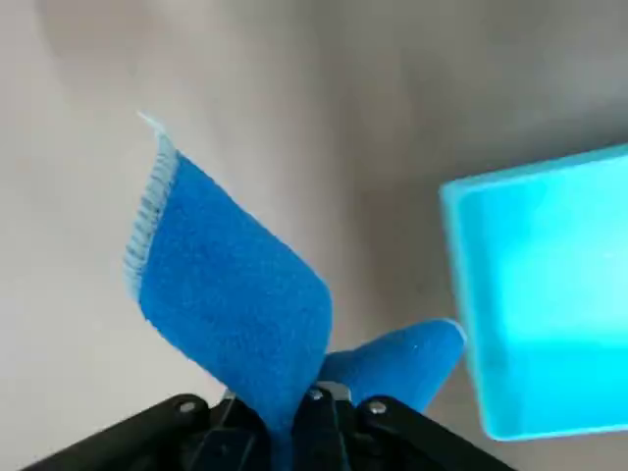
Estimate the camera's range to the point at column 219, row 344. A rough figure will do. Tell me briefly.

The camera sees the point at column 219, row 344 at a depth of 10 centimeters.

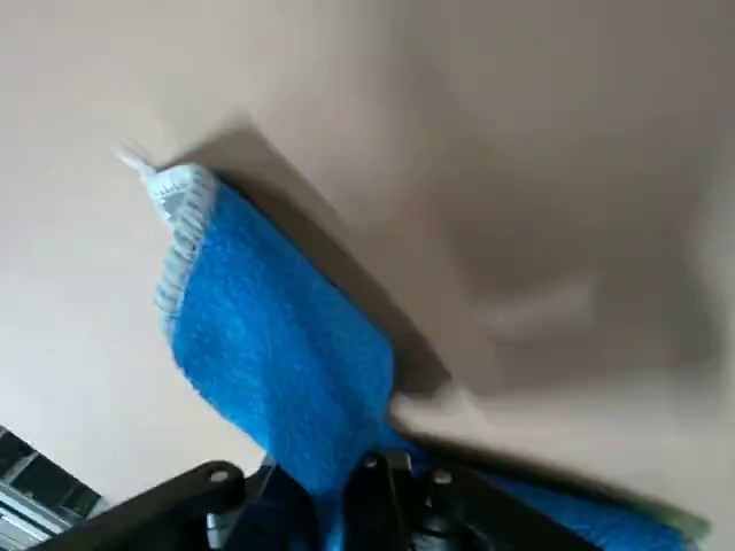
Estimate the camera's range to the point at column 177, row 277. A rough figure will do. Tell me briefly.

The camera sees the point at column 177, row 277 at a depth of 10 centimeters.

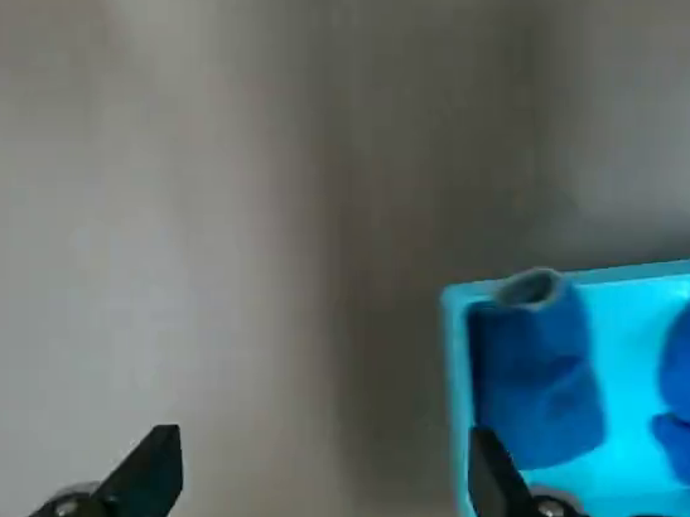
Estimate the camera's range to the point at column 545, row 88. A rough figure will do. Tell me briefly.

The camera sees the point at column 545, row 88 at a depth of 41 centimeters.

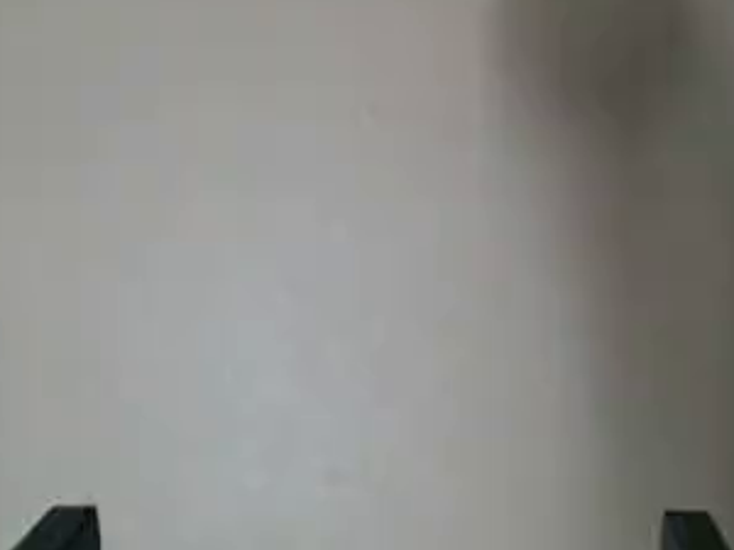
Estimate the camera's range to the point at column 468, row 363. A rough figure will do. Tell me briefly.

The camera sees the point at column 468, row 363 at a depth of 60 centimeters.

